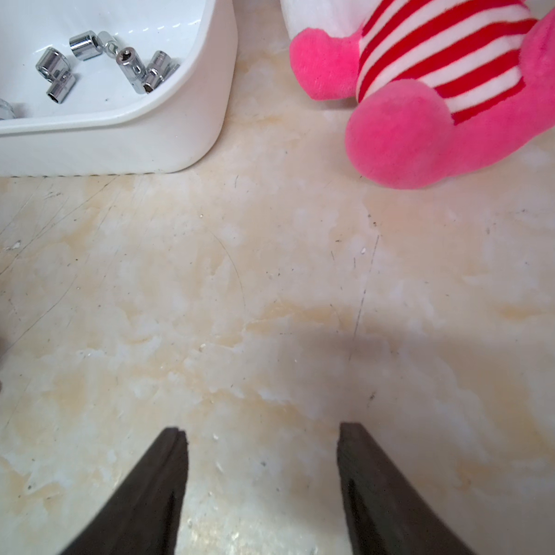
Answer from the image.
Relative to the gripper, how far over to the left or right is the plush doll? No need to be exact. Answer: right: 9 centimetres
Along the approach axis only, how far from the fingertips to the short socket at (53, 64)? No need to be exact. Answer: 26 centimetres
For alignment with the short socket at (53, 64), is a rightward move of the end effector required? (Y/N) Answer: N
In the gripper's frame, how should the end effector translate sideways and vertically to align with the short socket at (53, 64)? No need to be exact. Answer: left: 18 centimetres, then up: 12 centimetres
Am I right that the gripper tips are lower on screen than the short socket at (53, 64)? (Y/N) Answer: Y
